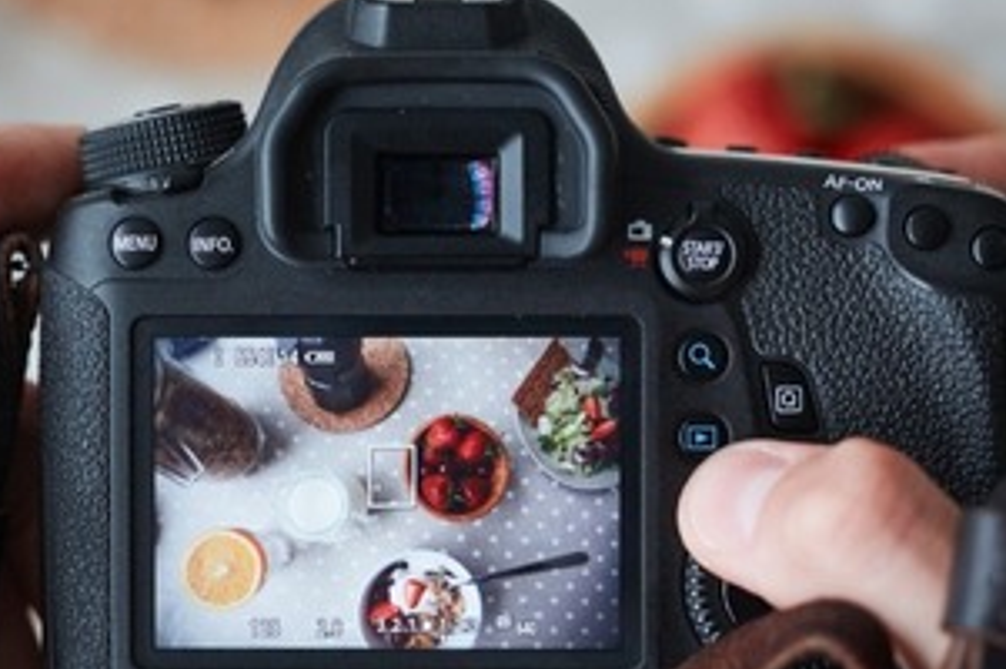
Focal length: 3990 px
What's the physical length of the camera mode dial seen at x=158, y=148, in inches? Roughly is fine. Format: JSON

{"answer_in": 1}

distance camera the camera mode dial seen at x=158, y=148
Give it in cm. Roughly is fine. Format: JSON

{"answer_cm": 58}

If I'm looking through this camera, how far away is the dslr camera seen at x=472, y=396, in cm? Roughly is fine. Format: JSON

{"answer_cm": 58}

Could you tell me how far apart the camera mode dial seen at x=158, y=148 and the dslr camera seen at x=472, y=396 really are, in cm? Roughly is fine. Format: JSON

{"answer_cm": 6}

